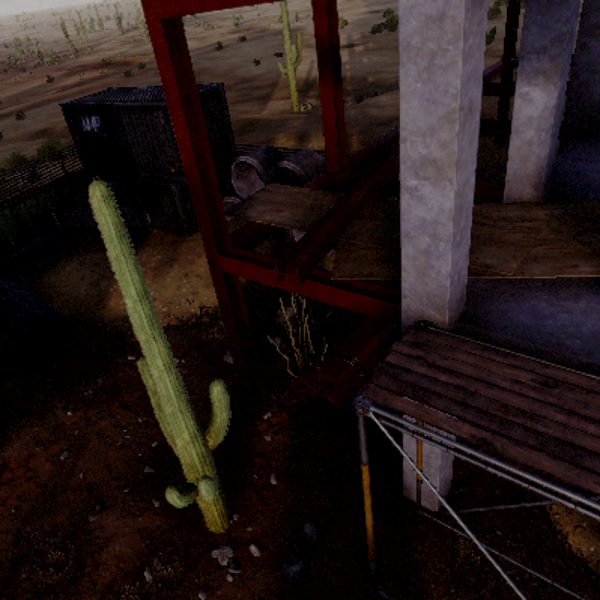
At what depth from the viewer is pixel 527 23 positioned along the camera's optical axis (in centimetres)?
736

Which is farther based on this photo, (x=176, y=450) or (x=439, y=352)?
(x=176, y=450)

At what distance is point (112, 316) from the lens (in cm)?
1420

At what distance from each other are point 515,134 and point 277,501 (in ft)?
24.8

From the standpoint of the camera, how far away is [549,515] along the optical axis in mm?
8096

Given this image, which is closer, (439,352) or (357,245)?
(439,352)

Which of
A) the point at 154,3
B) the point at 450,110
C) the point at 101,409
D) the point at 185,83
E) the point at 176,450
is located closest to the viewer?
the point at 450,110

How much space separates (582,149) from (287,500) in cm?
939

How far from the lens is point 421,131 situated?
16.3 ft

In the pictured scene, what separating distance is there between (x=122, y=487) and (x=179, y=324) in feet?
17.4

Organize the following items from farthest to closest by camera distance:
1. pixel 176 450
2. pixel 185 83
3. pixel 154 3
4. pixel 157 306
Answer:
pixel 157 306 → pixel 176 450 → pixel 185 83 → pixel 154 3

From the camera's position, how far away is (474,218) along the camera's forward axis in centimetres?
819

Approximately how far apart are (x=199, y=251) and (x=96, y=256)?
163 inches

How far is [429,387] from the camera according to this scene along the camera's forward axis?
5158mm

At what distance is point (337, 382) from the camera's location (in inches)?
382

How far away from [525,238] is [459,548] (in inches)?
191

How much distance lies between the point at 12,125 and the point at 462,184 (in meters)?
63.4

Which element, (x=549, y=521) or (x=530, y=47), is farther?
(x=549, y=521)

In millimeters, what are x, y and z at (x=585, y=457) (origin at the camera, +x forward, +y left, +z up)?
(4299, -2401, -1332)

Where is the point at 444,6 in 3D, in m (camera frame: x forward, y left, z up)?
(4.24, -1.25, 2.57)

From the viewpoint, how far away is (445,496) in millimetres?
8546

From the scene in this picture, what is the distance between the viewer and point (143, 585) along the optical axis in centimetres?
765

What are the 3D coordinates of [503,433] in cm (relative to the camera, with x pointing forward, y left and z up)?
(459, -184, -122)
